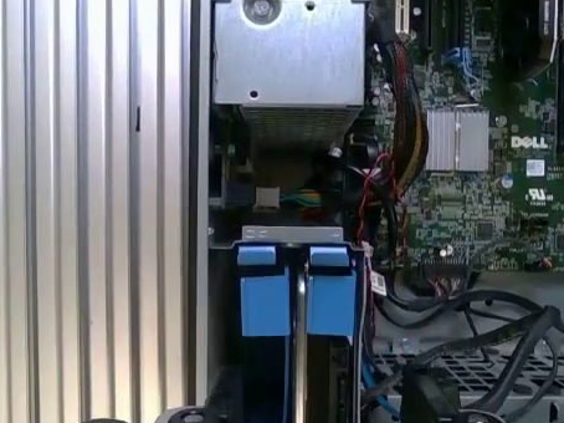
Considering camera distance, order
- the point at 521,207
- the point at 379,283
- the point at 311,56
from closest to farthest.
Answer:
the point at 311,56 < the point at 379,283 < the point at 521,207

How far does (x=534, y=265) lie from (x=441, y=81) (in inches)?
5.85

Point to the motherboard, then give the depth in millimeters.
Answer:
(508, 116), 354 millimeters

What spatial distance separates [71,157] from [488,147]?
0.306 m

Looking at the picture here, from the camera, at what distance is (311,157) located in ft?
1.121

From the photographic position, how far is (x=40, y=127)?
1.213ft

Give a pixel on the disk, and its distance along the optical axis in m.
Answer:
[326, 407], 0.219 m

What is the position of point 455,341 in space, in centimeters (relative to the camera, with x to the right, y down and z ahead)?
(12.1, 9.1, 34.0)

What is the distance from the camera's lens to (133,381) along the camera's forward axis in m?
0.365

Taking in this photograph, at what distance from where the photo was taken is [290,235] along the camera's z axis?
0.215m

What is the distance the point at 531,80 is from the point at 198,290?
0.291 m

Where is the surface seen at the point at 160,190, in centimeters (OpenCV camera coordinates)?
(-9.1, -1.5, 37.0)

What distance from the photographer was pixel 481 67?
0.353 metres

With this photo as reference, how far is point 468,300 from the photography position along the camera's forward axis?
13.76 inches

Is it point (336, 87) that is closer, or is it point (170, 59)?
point (336, 87)

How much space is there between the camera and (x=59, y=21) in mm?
374

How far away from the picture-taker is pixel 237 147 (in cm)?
24.2

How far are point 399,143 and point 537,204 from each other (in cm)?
13.6

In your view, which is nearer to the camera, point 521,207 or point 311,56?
point 311,56
